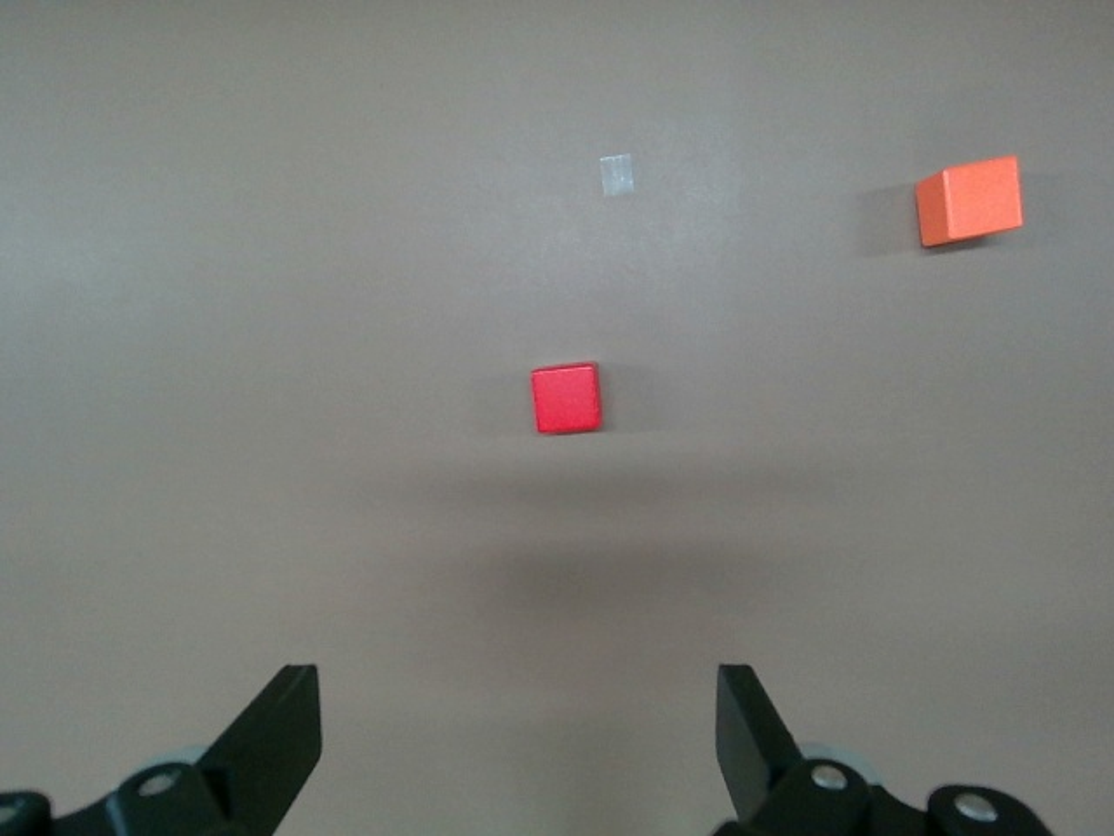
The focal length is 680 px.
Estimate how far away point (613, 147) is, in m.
0.53
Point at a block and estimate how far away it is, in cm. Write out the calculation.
Position in the image: (968, 201)
Edge pixels: (962, 166), (977, 236)
Apparent size = sqrt((977 - 962)^2 + (236 - 166)^2) = 72 px
Actual size: about 4.9 cm
Depth = focal length * actual size / apparent size = 680 * 4.9 / 72 = 46.3 cm
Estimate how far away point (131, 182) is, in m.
0.57
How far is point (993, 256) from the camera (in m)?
0.51
